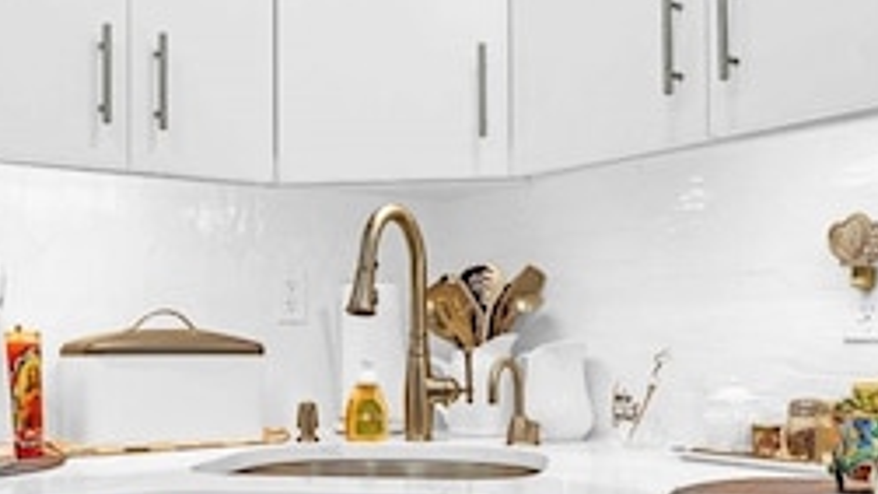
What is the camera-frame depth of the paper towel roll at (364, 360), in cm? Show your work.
Edge pixels: (400, 279), (393, 433)
Physical size across the line of sight: about 31.1 cm
Size in the image = sqrt((400 - 393)^2 + (433 - 279)^2) = 154 px
Focal length: about 1200 px
Distance from the camera = focal length * physical size / size in the image = 1200 * 31.1 / 154 = 242.3 cm
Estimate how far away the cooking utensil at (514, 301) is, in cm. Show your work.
Edge pixels: (489, 334), (547, 278)
Physical size across the line of sight: about 16.6 cm
Size in the image = sqrt((547 - 489)^2 + (334 - 278)^2) = 81 px
Distance from the camera = focal length * physical size / size in the image = 1200 * 16.6 / 81 = 245.9 cm
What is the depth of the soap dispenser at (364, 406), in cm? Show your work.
Edge pixels: (365, 361), (365, 442)
Physical size across the line of sight: about 15.8 cm
Size in the image = 442 - 361 = 81 px
Distance from the camera = focal length * physical size / size in the image = 1200 * 15.8 / 81 = 234.1 cm
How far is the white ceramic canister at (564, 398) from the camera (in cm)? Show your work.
Edge pixels: (559, 341), (559, 443)
Physical size across the line of sight: about 19.3 cm
Size in the image = 443 - 341 = 102 px
Distance from the camera = focal length * physical size / size in the image = 1200 * 19.3 / 102 = 227.1 cm
